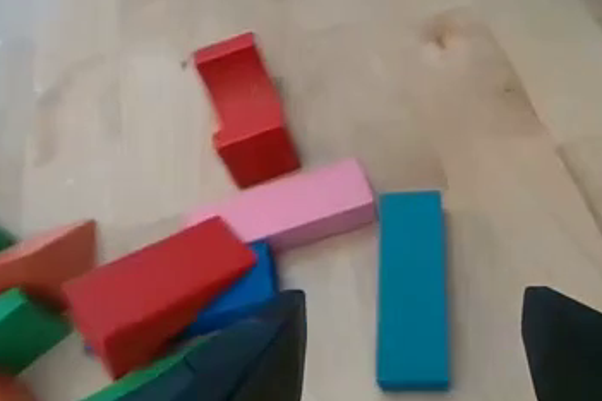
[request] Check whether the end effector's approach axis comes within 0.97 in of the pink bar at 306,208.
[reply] no
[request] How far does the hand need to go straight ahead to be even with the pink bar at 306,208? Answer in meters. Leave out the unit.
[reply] 0.109
